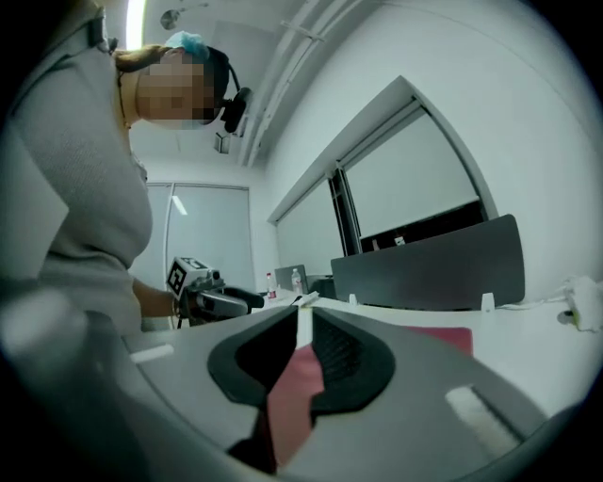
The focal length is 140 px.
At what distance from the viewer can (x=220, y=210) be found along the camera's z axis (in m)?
1.849

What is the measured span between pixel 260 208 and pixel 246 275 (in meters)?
1.015

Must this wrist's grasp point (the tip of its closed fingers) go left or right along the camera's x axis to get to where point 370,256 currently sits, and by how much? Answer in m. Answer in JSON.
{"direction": "right", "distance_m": 0.286}

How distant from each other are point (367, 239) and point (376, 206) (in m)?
0.215

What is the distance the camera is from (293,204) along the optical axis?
165.6 cm

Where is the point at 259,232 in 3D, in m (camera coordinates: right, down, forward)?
(-0.658, -0.090, 2.018)

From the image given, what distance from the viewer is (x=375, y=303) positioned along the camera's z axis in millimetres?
550

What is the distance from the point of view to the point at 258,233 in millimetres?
2006

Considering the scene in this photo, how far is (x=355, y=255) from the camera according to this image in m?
0.639

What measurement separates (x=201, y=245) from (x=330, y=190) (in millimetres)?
1736

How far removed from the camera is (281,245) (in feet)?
6.563

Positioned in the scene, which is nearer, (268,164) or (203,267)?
(203,267)

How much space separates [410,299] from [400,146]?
2.568 feet

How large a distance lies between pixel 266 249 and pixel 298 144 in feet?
4.637

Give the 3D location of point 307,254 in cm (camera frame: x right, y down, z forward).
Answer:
(3.0, 15.5, 140.1)

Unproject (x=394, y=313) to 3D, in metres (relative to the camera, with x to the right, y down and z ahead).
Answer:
(0.334, 0.280, 0.442)

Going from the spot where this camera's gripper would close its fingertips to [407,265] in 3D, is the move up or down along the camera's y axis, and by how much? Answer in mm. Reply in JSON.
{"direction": "down", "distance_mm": 38}

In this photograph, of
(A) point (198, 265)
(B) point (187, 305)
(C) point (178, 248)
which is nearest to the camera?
(B) point (187, 305)

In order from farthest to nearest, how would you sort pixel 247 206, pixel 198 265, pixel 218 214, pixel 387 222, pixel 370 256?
pixel 247 206 → pixel 218 214 → pixel 387 222 → pixel 370 256 → pixel 198 265

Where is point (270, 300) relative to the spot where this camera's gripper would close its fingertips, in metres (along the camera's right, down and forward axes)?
(-0.236, 0.392, 0.853)

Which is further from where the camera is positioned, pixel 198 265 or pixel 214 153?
pixel 214 153

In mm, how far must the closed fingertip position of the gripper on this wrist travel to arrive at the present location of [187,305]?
231

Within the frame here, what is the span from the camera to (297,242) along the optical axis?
1.586m

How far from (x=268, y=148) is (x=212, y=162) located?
956 mm

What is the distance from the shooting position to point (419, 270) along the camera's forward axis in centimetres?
39.1

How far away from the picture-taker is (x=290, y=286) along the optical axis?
1310mm
